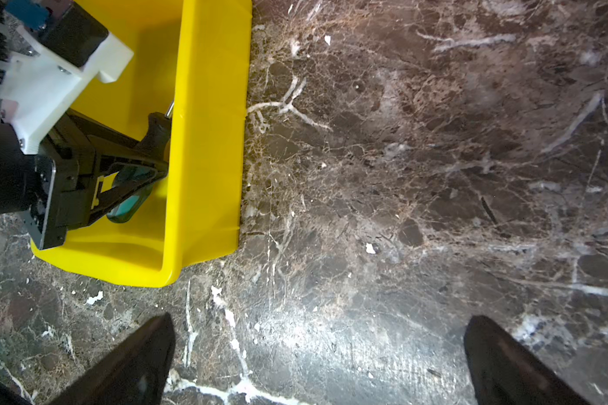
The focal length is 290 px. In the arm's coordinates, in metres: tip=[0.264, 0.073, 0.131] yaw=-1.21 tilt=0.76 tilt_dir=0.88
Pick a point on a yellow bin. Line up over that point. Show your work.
Yellow bin: at (168, 0)
Where the gripper would land: (387, 269)
Error right in the image ≈ -0.179 m
Error up in the image ≈ 0.216 m
Image right, in the arm's axes = (cos(yaw), sin(yaw)) = (cos(-1.21), sin(-1.21)) = (0.353, -0.936)
Image up, in the arm's axes = (-sin(yaw), cos(yaw)) = (0.936, 0.353)
Move = error right × image right + error up × image up = -0.179 × (0.353, -0.936) + 0.216 × (0.936, 0.353) = (0.139, 0.244) m
New position = tip + move = (0.264, 0.073) + (0.139, 0.244) = (0.403, 0.317) m
Length of the move = √(0.139² + 0.244²) = 0.281 m
Lined up before moving (within 0.02 m)? 0.281 ≥ 0.02, so no
